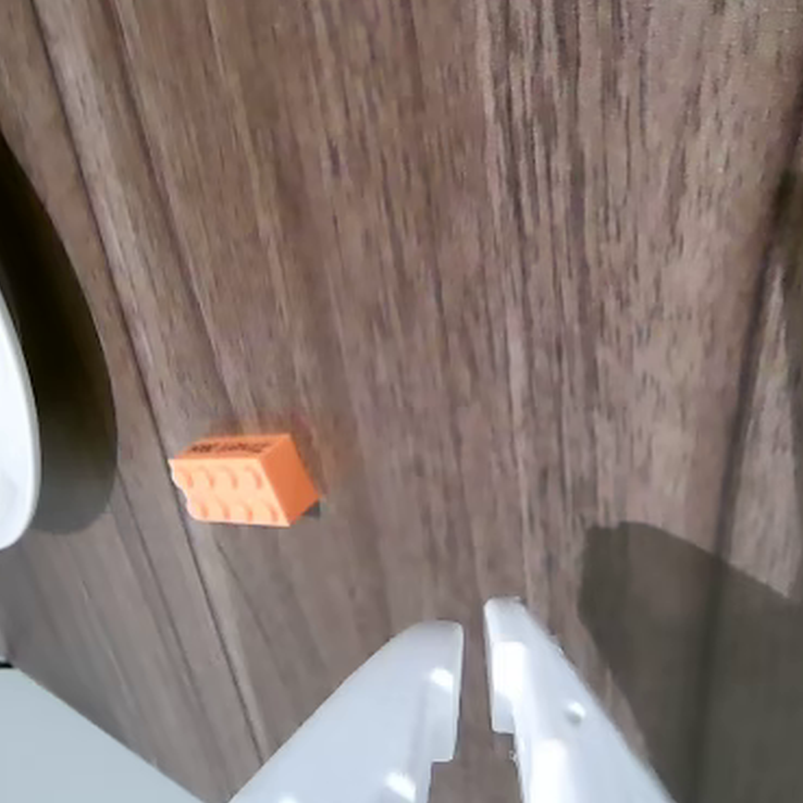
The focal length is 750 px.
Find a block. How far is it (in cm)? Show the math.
Location: (231, 477)
Edges: (244, 436), (244, 523)
Size in the image = 523 − 436 = 87 px
Physical size ≈ 1.9 cm
Distance = focal length × physical size / size in the image = 750 × 1.9 / 87 = 16.4 cm
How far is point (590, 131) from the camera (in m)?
0.10
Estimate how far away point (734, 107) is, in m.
0.09
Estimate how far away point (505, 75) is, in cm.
10.7
